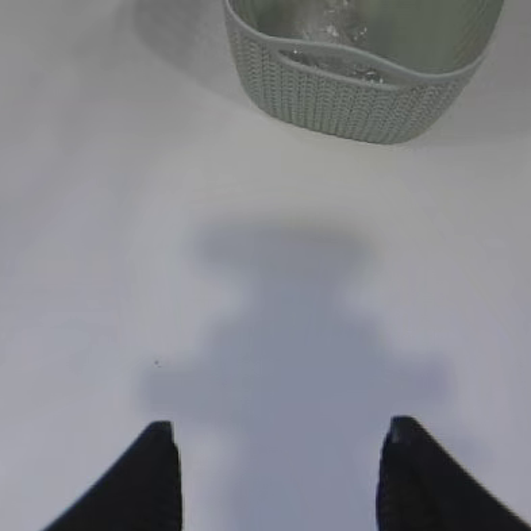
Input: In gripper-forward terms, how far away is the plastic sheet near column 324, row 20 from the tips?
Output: 35.0 cm
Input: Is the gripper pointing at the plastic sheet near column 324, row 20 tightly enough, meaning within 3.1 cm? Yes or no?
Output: No
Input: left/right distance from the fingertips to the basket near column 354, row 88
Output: Right by 4.7 cm
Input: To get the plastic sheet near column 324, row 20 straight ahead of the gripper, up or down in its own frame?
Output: Up
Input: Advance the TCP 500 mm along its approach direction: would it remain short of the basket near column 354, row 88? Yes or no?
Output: No
